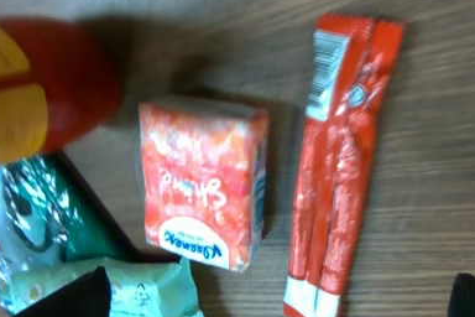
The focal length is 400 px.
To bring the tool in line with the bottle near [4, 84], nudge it left.
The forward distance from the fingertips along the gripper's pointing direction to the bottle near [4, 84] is 7 cm.
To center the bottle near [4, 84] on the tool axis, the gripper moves 10 cm to the left and 3 cm up.
